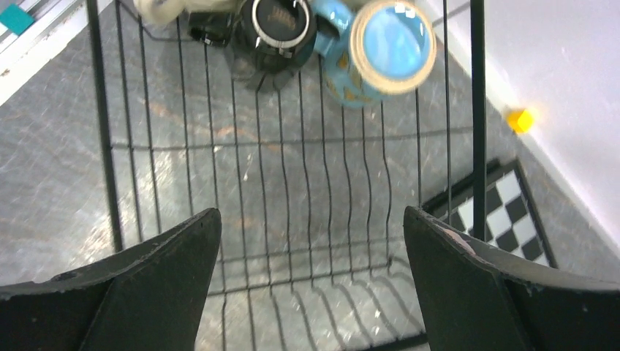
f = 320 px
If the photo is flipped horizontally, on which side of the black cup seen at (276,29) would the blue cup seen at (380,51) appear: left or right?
left
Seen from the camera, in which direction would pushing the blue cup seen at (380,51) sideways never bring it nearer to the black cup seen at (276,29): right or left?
right
